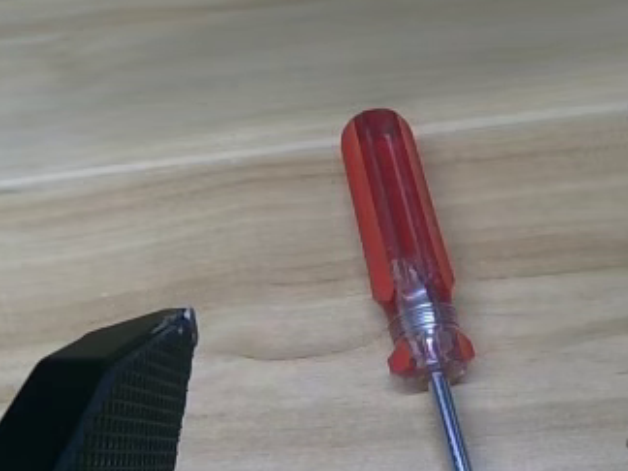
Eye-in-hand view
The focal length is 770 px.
<question>Estimate depth: the spot at pixel <47, 324>.</question>
<answer>9.3 inches.</answer>
<question>Estimate the camera's range to the spot at pixel <175, 231>.</question>
<answer>9.7 inches.</answer>
<question>From the camera's point of view, which is nearer: the spot at pixel <617, 320> or the spot at pixel <88, 6>?</question>
<answer>The spot at pixel <617, 320>.</answer>
